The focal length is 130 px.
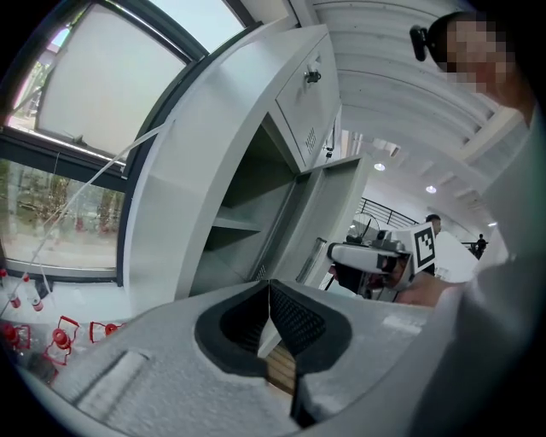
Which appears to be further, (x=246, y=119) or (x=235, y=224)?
(x=235, y=224)

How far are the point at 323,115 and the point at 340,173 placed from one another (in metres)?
0.293

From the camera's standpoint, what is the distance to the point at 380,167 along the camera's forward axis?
4.649 metres

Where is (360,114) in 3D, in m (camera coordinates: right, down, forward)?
(1.147, -1.330, 1.214)

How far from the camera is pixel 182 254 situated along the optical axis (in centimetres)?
16.5

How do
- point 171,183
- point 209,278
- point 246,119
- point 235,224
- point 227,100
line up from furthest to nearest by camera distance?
point 209,278 → point 235,224 → point 171,183 → point 227,100 → point 246,119

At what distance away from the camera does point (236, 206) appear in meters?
0.514

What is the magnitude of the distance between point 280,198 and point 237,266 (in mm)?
306

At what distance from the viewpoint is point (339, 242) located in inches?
6.98

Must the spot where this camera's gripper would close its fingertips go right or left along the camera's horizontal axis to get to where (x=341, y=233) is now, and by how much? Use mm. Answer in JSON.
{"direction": "right", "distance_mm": 95}

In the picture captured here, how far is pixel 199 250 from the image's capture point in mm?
181

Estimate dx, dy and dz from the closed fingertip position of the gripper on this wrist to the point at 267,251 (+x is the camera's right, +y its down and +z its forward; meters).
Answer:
(-0.024, 0.064, 0.318)

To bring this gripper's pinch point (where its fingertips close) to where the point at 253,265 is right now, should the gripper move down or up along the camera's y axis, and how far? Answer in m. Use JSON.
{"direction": "down", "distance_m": 0.120}

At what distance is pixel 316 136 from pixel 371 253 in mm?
406

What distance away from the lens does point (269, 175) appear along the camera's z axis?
46.7cm

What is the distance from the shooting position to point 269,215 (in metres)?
0.447

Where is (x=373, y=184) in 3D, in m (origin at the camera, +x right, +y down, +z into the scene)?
(4.884, -1.556, 5.199)

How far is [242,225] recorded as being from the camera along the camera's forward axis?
33.7 cm

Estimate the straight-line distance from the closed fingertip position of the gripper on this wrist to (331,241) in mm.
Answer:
102

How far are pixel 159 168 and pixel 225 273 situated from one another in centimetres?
40.6

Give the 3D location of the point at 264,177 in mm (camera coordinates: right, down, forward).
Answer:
(-31, -148, 476)

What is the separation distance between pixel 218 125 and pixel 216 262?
46.1 cm

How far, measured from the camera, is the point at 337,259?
15.5cm

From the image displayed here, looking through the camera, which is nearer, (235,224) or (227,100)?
(227,100)

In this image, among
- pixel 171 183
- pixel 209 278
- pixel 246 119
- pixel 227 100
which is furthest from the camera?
pixel 209 278

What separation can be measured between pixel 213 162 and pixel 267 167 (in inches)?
13.17
